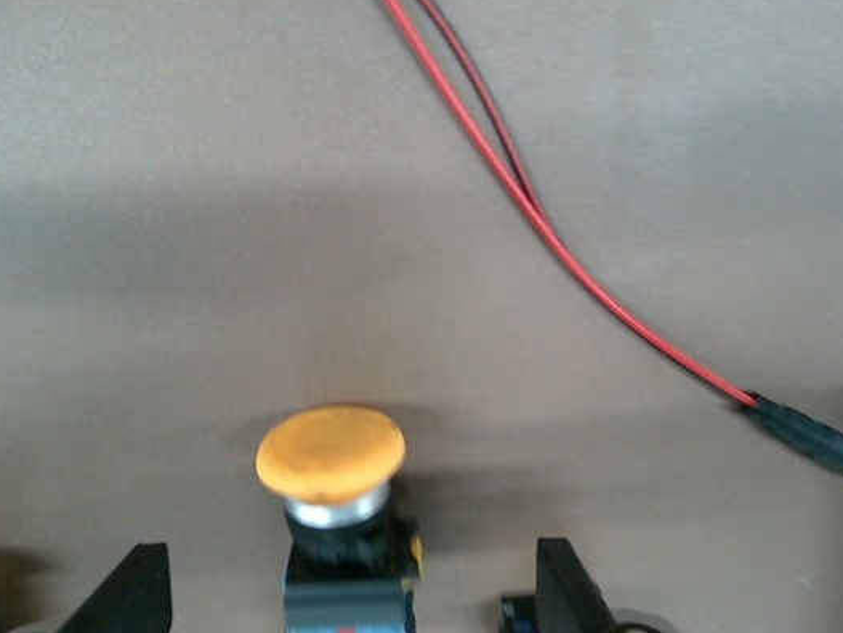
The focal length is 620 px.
### Quick check: width of the yellow-capped button at column 329, row 455?
39 mm

### Give the depth of the yellow-capped button at column 329, row 455 relative to the camera.
160 mm

